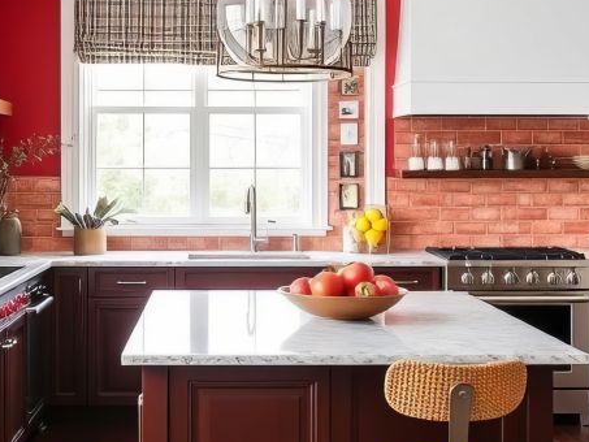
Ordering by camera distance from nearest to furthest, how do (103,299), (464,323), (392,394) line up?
(392,394), (464,323), (103,299)

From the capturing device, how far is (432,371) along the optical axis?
239 cm

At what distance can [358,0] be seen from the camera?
19.0 feet

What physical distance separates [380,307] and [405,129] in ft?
10.1

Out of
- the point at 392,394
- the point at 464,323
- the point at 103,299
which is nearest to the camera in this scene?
the point at 392,394

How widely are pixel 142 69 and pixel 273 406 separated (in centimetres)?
362

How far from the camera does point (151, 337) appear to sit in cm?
277

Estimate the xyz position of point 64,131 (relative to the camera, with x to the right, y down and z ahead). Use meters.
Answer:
(-1.43, -0.55, 5.77)

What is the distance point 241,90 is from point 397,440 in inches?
139

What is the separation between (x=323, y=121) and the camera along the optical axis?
5924mm

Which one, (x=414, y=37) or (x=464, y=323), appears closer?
(x=464, y=323)

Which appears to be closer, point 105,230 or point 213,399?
point 213,399

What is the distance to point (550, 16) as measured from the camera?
18.3 ft

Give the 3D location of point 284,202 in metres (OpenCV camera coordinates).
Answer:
(-0.07, -0.12, 5.99)

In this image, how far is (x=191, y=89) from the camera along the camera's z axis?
19.4 feet

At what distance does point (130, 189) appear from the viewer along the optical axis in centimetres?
591

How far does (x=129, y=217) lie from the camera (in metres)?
5.90

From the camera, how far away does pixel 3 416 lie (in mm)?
4055

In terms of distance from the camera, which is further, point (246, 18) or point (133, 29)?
point (133, 29)

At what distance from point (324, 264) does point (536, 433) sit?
258 cm

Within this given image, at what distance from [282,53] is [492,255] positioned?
2954mm

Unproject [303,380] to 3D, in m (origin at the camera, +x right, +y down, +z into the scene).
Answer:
(0.03, 0.46, 2.73)

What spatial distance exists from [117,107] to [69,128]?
331mm
